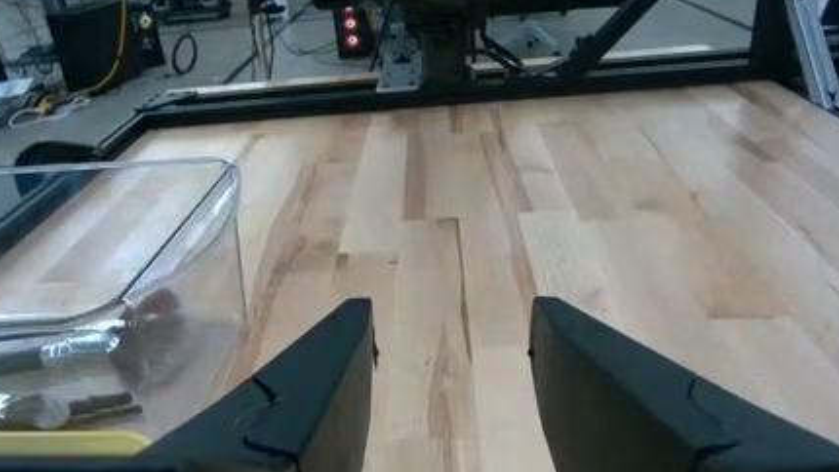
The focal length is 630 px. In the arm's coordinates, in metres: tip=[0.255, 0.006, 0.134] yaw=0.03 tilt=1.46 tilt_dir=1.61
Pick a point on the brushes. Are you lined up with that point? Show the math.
Brushes: at (20, 361)
Going straight down, the gripper lands: below the image
Gap right in the image: about -0.245 m
Gap up in the image: about 0.192 m
Image right, in the arm's axes = (cos(yaw), sin(yaw)) = (cos(0.03), sin(0.03)) = (1.000, 0.030)
Image up, in the arm's axes = (-sin(yaw), cos(yaw)) = (-0.030, 1.000)
Move = gap right * image right + gap up * image up = -0.245 * (1.000, 0.030) + 0.192 * (-0.030, 1.000) = (-0.251, 0.185) m
Target = tip + move = (0.255, 0.006) + (-0.251, 0.185) = (0.004, 0.191) m
Length of the move = sqrt((-0.251)^2 + 0.185^2) = 0.312 m
Lined up (within 0.02 m)? 0.312 >= 0.02, so no
